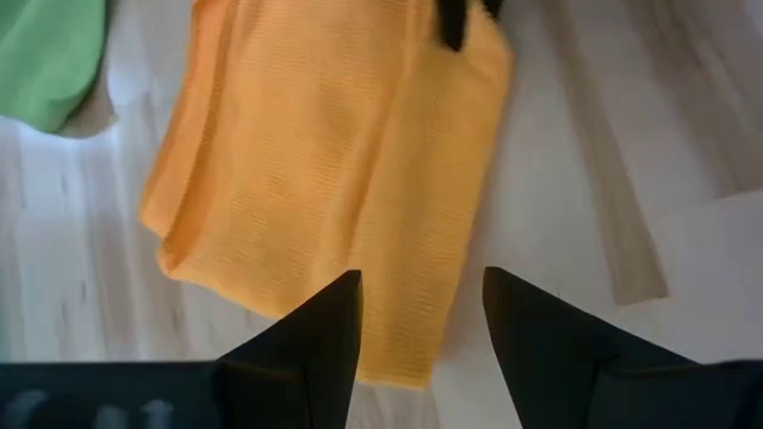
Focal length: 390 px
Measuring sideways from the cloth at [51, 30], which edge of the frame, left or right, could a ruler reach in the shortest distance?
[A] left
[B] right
[A]
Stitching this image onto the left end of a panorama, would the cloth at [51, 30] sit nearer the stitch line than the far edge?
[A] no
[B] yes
[A]
